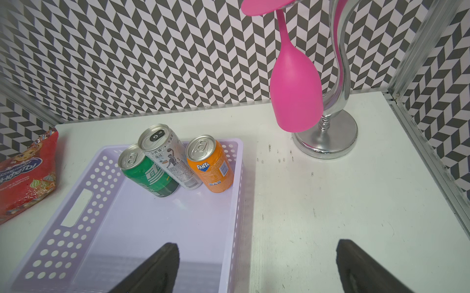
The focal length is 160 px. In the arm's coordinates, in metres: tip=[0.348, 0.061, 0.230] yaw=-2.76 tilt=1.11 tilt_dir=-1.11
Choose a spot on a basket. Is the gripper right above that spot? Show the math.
Basket: at (52, 241)
Going straight down, the gripper lands at: (268, 271)
Error right in the picture ≈ -0.380 m
Error up in the picture ≈ 0.039 m
Picture right, in the arm's axes = (cos(yaw), sin(yaw)) = (cos(-2.76), sin(-2.76)) = (-0.928, -0.372)
Picture up, in the arm's axes = (-sin(yaw), cos(yaw)) = (0.372, -0.928)
Move = error right × picture right + error up × picture up = -0.380 × (-0.928, -0.372) + 0.039 × (0.372, -0.928) = (0.367, 0.105) m
Target = tip + move = (0.348, 0.061) + (0.367, 0.105) = (0.715, 0.166) m
Distance to move = √(0.367² + 0.105²) = 0.382 m
Lined up (within 0.02 m)? 0.382 ≥ 0.02, so no
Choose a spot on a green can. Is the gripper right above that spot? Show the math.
Green can: at (150, 177)
Going straight down, the gripper lands at: (268, 271)
Error right in the picture ≈ -0.211 m
Error up in the picture ≈ 0.133 m
Picture right, in the arm's axes = (cos(yaw), sin(yaw)) = (cos(-2.76), sin(-2.76)) = (-0.928, -0.372)
Picture up, in the arm's axes = (-sin(yaw), cos(yaw)) = (0.372, -0.928)
Move = error right × picture right + error up × picture up = -0.211 × (-0.928, -0.372) + 0.133 × (0.372, -0.928) = (0.245, -0.045) m
Target = tip + move = (0.348, 0.061) + (0.245, -0.045) = (0.593, 0.016) m
Distance to move = √(0.245² + (-0.045)²) = 0.249 m
Lined up (within 0.02 m)? 0.249 ≥ 0.02, so no
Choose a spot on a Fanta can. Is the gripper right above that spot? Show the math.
Fanta can: at (211, 169)
Going straight down, the gripper lands at: (268, 271)
Error right in the picture ≈ -0.086 m
Error up in the picture ≈ 0.135 m
Picture right, in the arm's axes = (cos(yaw), sin(yaw)) = (cos(-2.76), sin(-2.76)) = (-0.928, -0.372)
Picture up, in the arm's axes = (-sin(yaw), cos(yaw)) = (0.372, -0.928)
Move = error right × picture right + error up × picture up = -0.086 × (-0.928, -0.372) + 0.135 × (0.372, -0.928) = (0.130, -0.093) m
Target = tip + move = (0.348, 0.061) + (0.130, -0.093) = (0.478, -0.032) m
Distance to move = √(0.130² + (-0.093)²) = 0.160 m
Lined up (within 0.02 m)? 0.160 ≥ 0.02, so no
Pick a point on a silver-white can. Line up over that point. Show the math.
Silver-white can: at (175, 162)
Going straight down, the gripper lands at: (268, 271)
Error right in the picture ≈ -0.152 m
Error up in the picture ≈ 0.148 m
Picture right, in the arm's axes = (cos(yaw), sin(yaw)) = (cos(-2.76), sin(-2.76)) = (-0.928, -0.372)
Picture up, in the arm's axes = (-sin(yaw), cos(yaw)) = (0.372, -0.928)
Move = error right × picture right + error up × picture up = -0.152 × (-0.928, -0.372) + 0.148 × (0.372, -0.928) = (0.196, -0.081) m
Target = tip + move = (0.348, 0.061) + (0.196, -0.081) = (0.544, -0.020) m
Distance to move = √(0.196² + (-0.081)²) = 0.212 m
Lined up before the move (within 0.02 m)? 0.212 ≥ 0.02, so no
